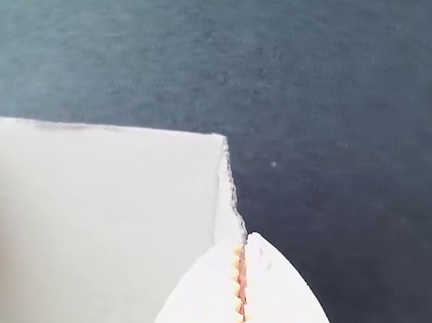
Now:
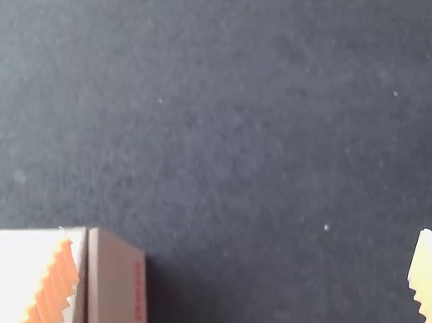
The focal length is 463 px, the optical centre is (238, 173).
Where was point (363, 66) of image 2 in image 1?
out of view
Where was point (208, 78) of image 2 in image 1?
[341, 139]
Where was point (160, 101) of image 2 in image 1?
[273, 165]
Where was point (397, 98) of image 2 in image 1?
out of view
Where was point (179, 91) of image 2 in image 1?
[301, 153]
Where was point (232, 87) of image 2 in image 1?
[373, 157]
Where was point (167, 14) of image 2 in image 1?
[276, 26]
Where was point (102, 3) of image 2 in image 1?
out of view
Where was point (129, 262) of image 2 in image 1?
out of view
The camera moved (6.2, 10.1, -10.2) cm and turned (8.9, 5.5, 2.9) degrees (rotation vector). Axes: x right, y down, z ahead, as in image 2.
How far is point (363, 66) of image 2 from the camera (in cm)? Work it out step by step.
In image 1: out of view, so can't triangulate
Estimated depth ≈ 37.0 cm
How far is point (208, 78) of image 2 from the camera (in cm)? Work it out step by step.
In image 1: (341, 139)
Lens distortion: small
With the camera's turn undone = (341, 139) rotated by (-8.9, -5.5, -2.9) degrees = (295, 207)
Parallax in y = 207 − 78 = 129 px
Pixels from centre = 207 − 173 = 34 px
Depth = (focal length × move down − pixels from centre × move ahead) ÷ parallax = (463 × 10.1 − 34 × (-10.2)) ÷ 129 = (4676.3 − (-346.8)) ÷ 129 = 5023.1 ÷ 129 = 38.9 cm
